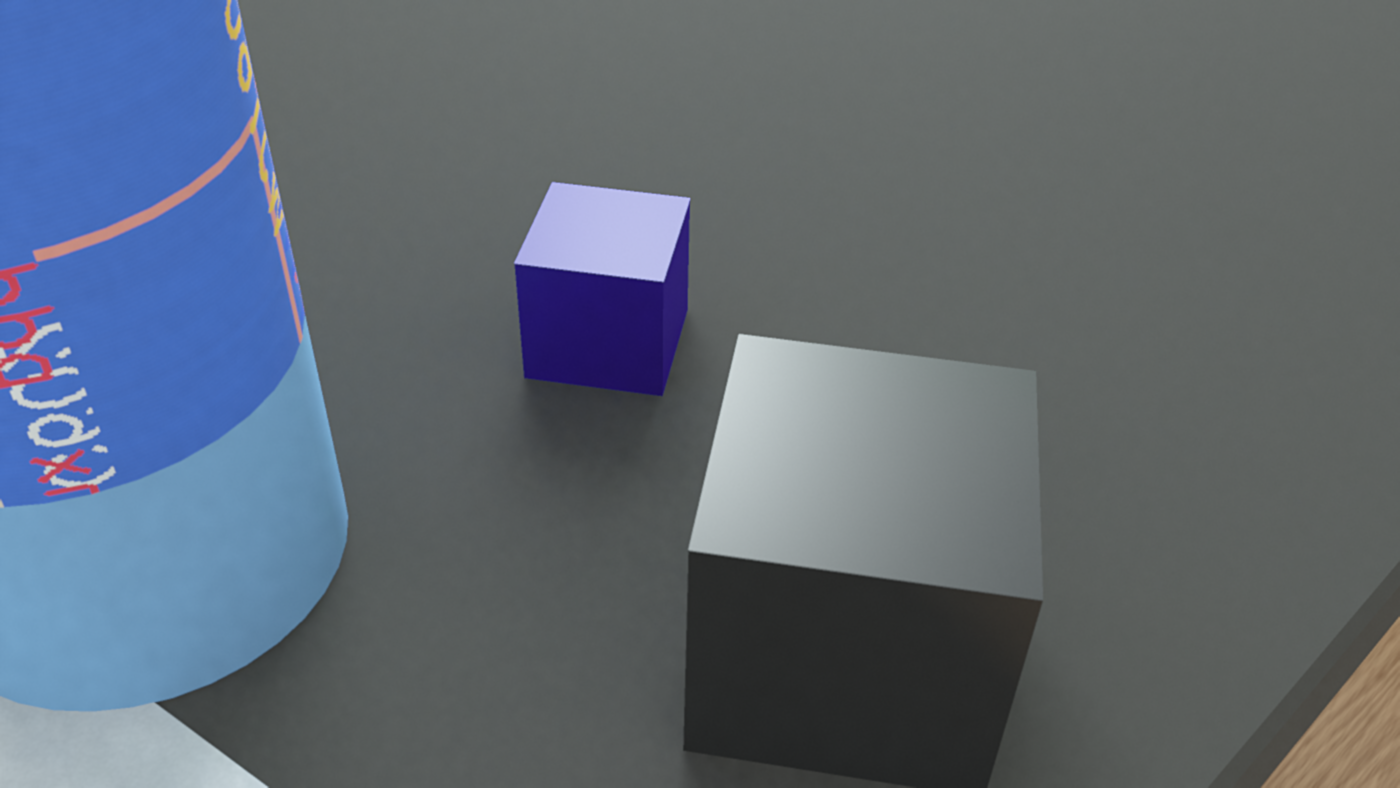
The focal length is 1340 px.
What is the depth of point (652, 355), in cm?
22.8
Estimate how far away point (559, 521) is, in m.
0.211
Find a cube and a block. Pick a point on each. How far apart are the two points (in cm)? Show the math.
Cube: pixel (864, 564), depth ≈ 15.3 cm
Block: pixel (604, 288), depth ≈ 22.0 cm
Gap in the image plane ≈ 5.0 cm
Depth gap = 22.0 − 15.3 = 6.7 cm
Distance = √(gap in the image plane² + depth gap²) = √(5.0² + 6.7²) = 8.4 cm
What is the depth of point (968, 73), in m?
0.324
